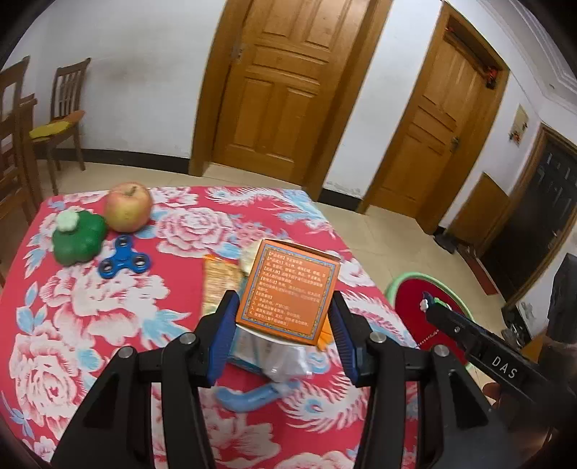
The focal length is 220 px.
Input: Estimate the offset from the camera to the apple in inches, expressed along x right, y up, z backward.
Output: (-7.6, 1.8, -8.8)
